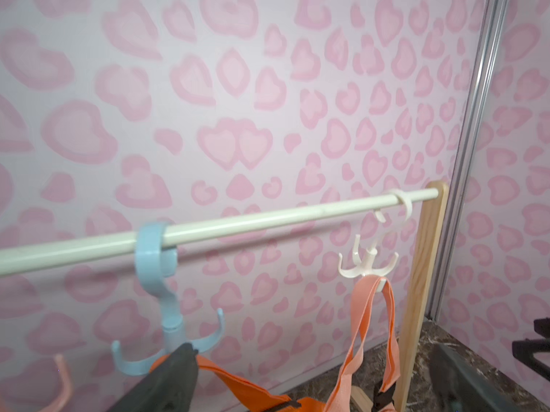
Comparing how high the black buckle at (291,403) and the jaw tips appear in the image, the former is lower.
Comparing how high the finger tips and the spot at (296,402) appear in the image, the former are higher.
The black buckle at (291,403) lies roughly 22 cm from the fingertips.
